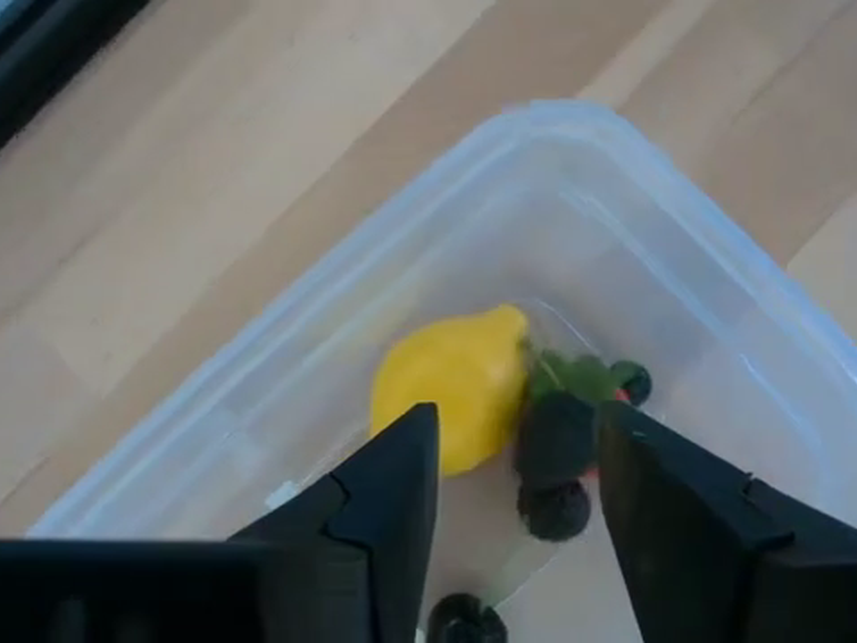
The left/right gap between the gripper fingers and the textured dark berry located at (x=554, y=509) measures 1.9 centimetres to the right.
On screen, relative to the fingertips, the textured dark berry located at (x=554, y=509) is lower.
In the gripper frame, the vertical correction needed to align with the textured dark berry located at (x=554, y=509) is 4.7 centimetres down.
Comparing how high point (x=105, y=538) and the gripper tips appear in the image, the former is lower.
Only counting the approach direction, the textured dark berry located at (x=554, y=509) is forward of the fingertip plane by 3.6 centimetres.
